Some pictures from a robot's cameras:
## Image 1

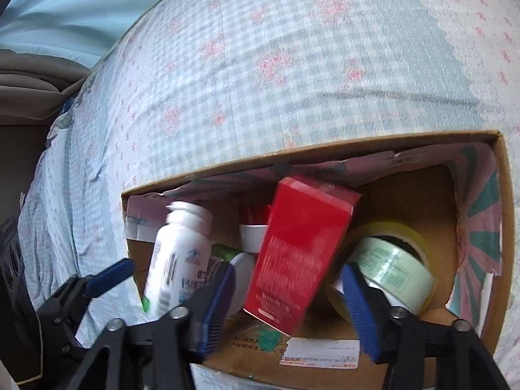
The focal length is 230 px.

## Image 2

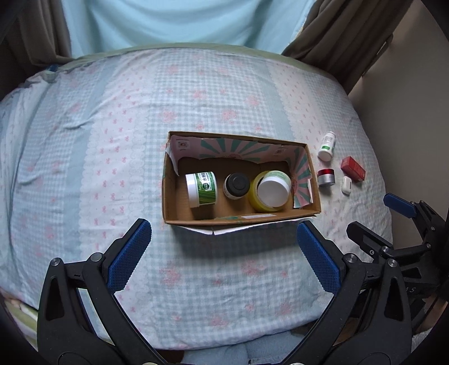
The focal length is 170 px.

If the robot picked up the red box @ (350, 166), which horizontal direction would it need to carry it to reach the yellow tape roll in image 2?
left

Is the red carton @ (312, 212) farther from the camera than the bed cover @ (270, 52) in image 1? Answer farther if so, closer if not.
closer

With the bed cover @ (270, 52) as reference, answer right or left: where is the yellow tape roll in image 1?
right

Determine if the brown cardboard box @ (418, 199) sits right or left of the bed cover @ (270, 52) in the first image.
right

